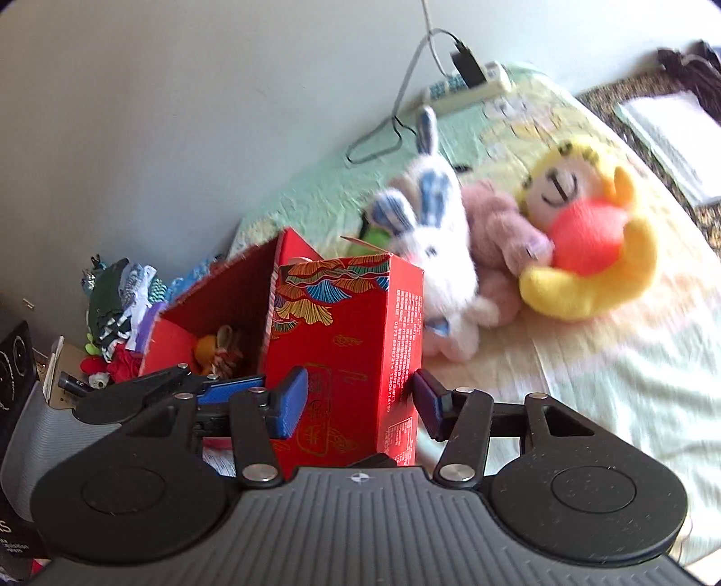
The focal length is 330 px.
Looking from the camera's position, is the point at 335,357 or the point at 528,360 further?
the point at 528,360

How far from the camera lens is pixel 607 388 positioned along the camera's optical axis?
208 mm

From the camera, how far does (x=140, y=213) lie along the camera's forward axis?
0.80 metres

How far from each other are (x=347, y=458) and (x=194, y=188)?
2.741ft

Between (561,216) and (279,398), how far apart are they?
257 millimetres

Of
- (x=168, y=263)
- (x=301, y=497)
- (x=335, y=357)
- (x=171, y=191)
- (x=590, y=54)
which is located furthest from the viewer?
(x=168, y=263)

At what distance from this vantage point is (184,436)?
2.54 inches

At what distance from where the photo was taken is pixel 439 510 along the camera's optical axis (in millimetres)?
47

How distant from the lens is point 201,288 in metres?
0.42

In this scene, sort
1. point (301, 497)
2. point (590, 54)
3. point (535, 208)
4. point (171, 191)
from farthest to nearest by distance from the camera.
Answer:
point (171, 191), point (590, 54), point (535, 208), point (301, 497)

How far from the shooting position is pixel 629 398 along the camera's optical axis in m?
0.19

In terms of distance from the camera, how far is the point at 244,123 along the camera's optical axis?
63.9cm

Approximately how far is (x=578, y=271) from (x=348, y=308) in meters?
0.19

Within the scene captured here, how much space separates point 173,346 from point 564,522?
54.5 centimetres

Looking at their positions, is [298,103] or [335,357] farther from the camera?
[298,103]

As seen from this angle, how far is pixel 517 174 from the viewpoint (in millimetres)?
375

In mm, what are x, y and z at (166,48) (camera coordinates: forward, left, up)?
(468, 402, 504)

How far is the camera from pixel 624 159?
287 millimetres

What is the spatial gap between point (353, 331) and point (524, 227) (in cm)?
19.4

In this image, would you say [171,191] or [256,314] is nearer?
[256,314]

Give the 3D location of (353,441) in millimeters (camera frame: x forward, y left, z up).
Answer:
(126, 3, -60)

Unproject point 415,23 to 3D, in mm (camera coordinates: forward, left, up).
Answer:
(477, -102, 505)

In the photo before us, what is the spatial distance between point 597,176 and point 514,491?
0.912 feet
